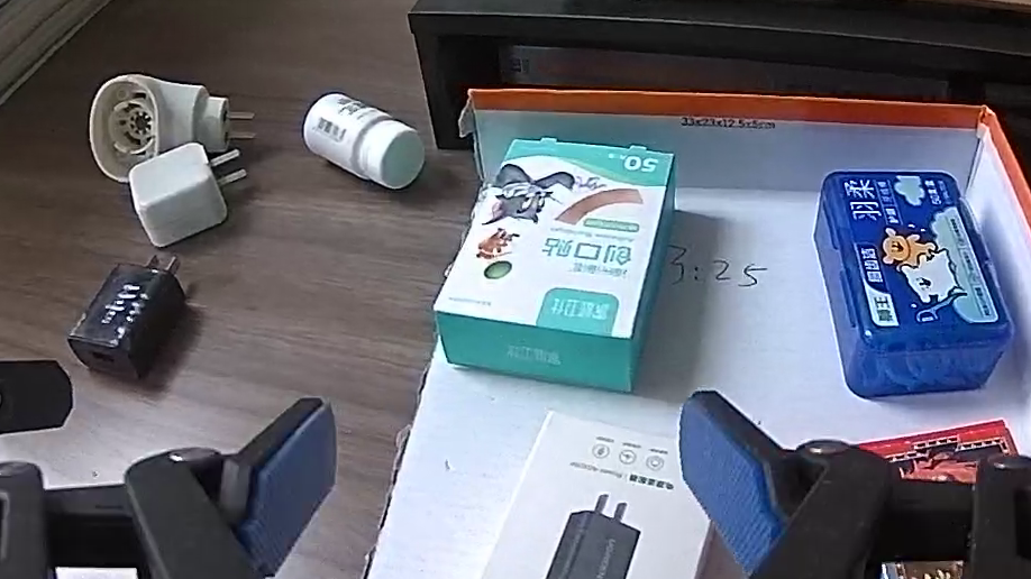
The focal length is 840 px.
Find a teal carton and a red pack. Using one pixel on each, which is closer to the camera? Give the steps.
Teal carton: at (557, 278), depth ≈ 29.2 cm
Red pack: at (950, 452), depth ≈ 22.9 cm
Compare the depths: 22.9 < 29.2
Closer to the camera: red pack
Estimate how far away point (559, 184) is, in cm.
32.9
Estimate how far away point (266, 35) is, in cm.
53.8
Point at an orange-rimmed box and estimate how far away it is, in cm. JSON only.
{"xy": [757, 336], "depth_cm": 30.0}
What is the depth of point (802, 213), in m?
0.345
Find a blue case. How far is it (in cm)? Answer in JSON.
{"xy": [911, 284], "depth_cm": 26.7}
